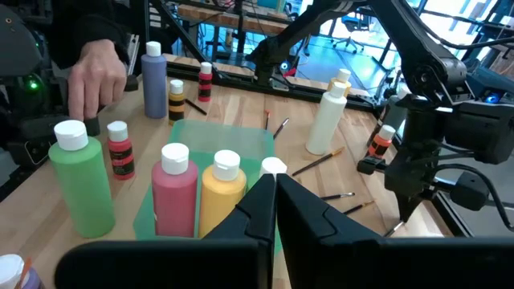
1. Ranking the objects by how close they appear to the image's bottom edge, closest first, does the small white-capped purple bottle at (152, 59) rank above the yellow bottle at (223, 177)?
no
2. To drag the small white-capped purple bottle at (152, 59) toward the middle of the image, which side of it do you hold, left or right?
right
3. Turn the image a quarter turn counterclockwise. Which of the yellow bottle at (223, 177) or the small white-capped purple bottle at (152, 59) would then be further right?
the yellow bottle
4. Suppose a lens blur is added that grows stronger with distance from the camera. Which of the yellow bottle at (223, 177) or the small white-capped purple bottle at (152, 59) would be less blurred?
the yellow bottle
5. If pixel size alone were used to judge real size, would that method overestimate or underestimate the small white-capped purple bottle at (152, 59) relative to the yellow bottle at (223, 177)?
underestimate
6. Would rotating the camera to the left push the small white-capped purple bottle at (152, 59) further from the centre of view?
no
